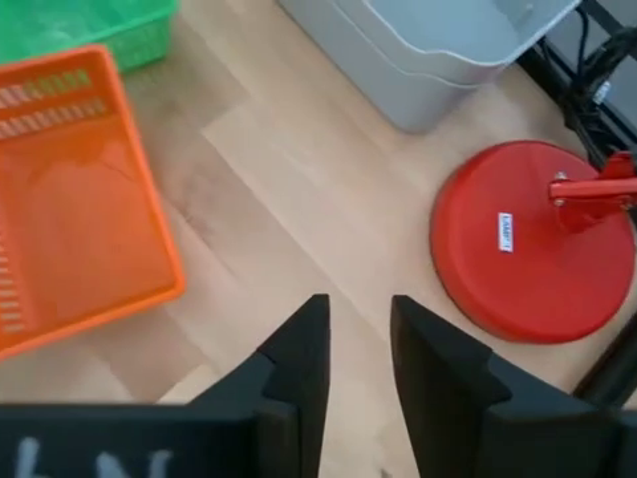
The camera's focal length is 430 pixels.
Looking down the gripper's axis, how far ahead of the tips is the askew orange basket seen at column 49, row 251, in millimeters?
157
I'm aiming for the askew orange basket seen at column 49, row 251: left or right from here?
left
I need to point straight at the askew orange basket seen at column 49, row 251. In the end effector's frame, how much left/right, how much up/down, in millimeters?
left 185, down 47
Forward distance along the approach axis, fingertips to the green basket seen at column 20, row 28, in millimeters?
242
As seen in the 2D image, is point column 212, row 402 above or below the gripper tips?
below
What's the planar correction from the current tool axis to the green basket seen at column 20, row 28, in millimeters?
left 227, up 91
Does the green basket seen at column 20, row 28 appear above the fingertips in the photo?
yes
